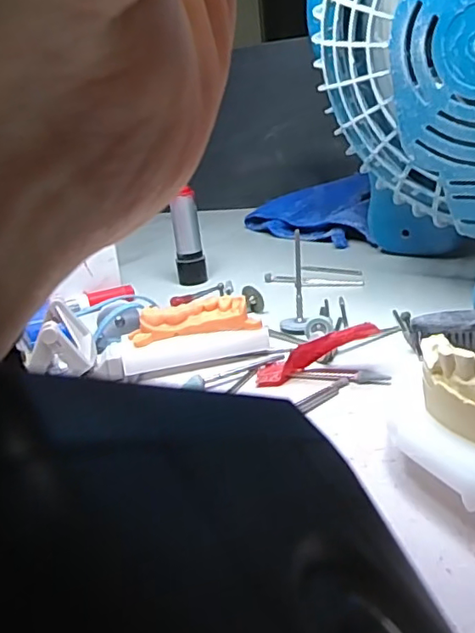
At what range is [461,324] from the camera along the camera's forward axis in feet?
0.74

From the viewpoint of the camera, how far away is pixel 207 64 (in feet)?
0.23

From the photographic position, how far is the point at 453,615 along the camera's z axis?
0.395ft

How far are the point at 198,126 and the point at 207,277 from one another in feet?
1.01

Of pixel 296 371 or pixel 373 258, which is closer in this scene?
pixel 296 371

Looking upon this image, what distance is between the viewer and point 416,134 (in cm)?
23.5

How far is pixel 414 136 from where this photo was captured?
23.6 cm

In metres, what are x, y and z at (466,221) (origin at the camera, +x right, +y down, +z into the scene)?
(0.105, -0.044, 0.256)

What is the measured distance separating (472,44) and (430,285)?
0.14 m

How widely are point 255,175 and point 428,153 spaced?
14.67 inches

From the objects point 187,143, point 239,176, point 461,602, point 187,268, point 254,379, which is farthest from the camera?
point 239,176

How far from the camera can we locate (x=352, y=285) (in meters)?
0.33

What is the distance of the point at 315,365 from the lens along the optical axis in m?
0.23

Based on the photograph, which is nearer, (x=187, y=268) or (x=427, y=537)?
(x=427, y=537)

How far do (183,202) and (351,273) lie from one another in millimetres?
114

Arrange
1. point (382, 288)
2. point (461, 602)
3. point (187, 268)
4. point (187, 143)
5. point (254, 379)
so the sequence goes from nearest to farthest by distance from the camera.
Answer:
1. point (187, 143)
2. point (461, 602)
3. point (254, 379)
4. point (382, 288)
5. point (187, 268)

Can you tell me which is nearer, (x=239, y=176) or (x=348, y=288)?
(x=348, y=288)

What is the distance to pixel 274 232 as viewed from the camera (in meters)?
0.46

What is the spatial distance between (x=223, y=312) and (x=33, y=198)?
0.662 ft

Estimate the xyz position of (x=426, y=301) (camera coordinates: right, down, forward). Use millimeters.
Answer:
(97, -8, 289)

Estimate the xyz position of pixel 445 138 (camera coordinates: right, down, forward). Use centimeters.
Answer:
(8.6, -7.4, 22.8)

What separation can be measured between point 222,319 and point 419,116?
0.12 m

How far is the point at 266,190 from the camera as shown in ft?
1.97
